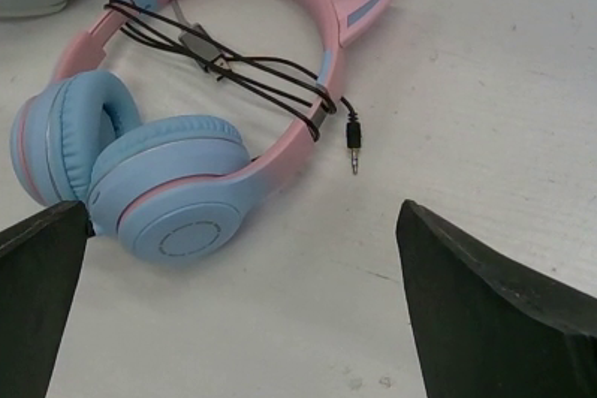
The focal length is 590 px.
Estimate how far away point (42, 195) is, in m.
0.316
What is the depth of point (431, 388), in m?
0.123
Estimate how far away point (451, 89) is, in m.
0.331
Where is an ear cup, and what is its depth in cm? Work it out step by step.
Position in the image: (63, 127)
Opposite edges: (26, 189), (112, 74)
Size in pixels = √((112 − 26)² + (189 − 74)²) = 144 px
Physical size ≈ 8.2 cm
Distance = focal length × physical size ÷ size in pixels = 590 × 8.2 ÷ 144 = 33.6 cm
